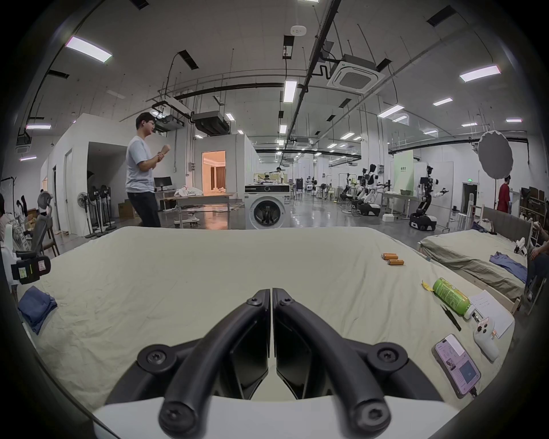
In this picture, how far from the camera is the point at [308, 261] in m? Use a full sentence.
Relative to the camera, the point at [308, 261] sits at a depth of 0.60 meters.
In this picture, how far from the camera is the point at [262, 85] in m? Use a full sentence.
Relative to the camera, the point at [262, 85] sits at a depth of 3.50 meters.
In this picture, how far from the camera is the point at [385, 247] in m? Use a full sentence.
Relative to the camera, the point at [385, 247] sits at a depth of 0.69 meters.
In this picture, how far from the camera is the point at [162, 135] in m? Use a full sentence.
Relative to the camera, the point at [162, 135] sits at a depth of 5.17 meters.
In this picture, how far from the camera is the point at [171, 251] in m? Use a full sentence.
Relative to the camera, the point at [171, 251] sits at a depth of 0.65 meters.
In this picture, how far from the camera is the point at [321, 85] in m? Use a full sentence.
Relative to the camera, the point at [321, 85] sits at a depth of 5.01 meters.
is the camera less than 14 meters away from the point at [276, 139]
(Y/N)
Y
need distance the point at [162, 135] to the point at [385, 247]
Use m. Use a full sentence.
distance from the point at [162, 135] to the point at [385, 247] is roughly 7.87 meters
